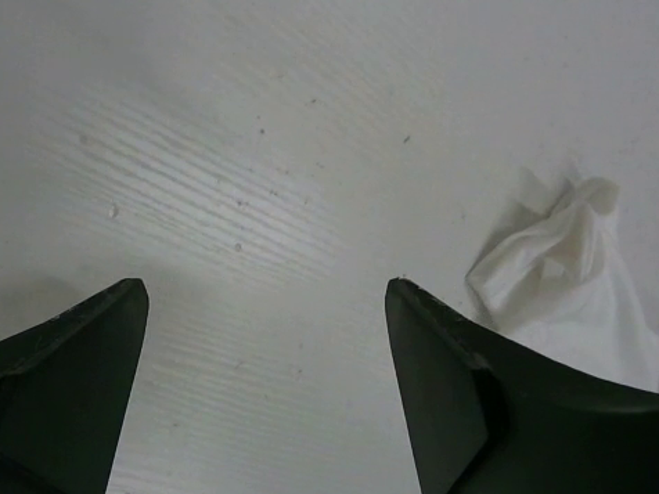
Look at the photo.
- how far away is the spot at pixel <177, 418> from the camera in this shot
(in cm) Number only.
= 19.3
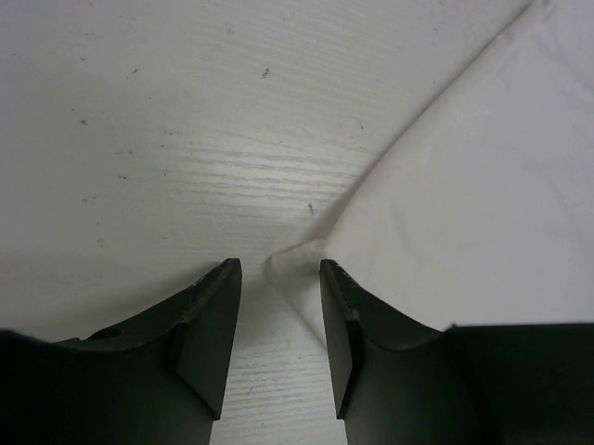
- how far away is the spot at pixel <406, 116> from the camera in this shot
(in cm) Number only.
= 19.5
